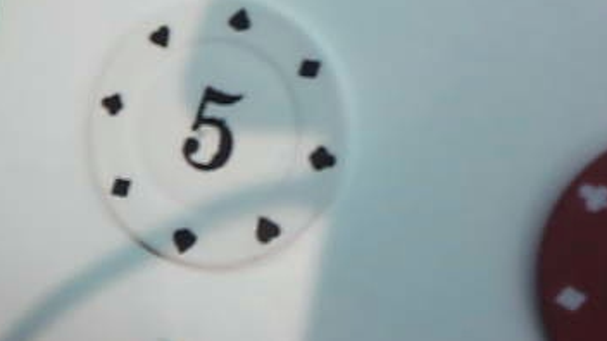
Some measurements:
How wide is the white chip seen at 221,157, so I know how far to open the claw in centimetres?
3.8 cm
